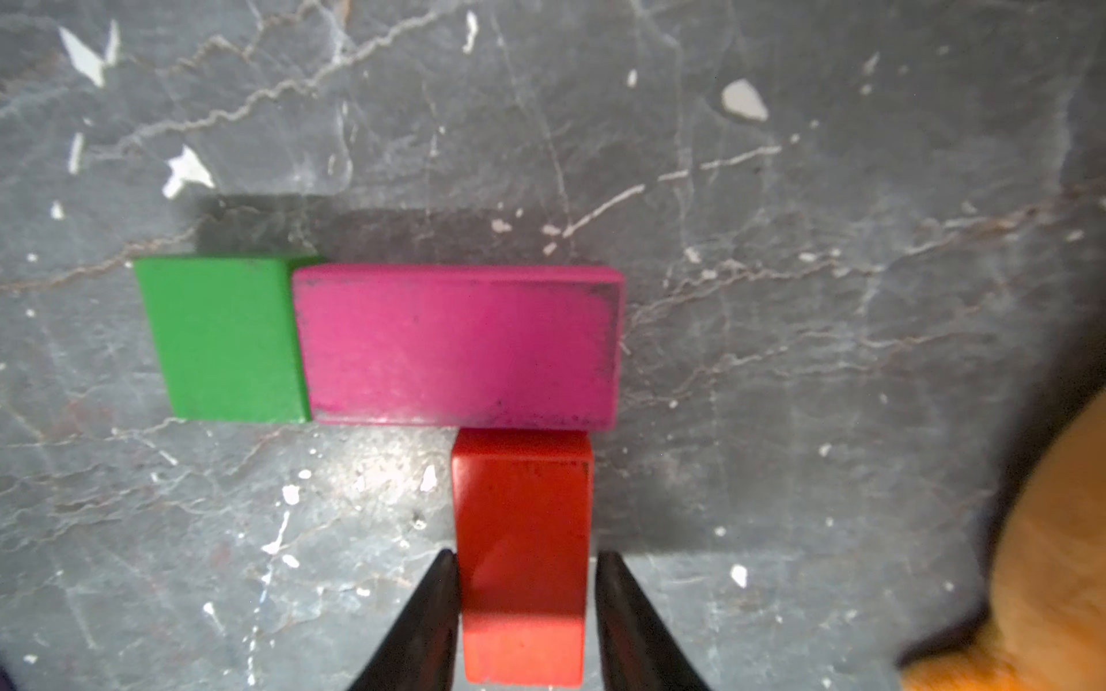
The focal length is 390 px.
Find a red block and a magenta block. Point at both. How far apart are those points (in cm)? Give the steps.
Red block: at (520, 471), depth ≈ 7.4 cm
Magenta block: at (451, 346), depth ≈ 7.2 cm
Difference in the image plane ≈ 2.6 cm
Depth difference = 7.4 - 7.2 = 0.2 cm
Distance = √(difference in the image plane² + depth difference²) = √(2.6² + 0.2²) = 2.6 cm
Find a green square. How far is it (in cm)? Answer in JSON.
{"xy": [220, 312], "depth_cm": 7.2}
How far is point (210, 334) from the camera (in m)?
0.07
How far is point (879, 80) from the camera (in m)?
0.07
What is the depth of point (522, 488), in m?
0.07
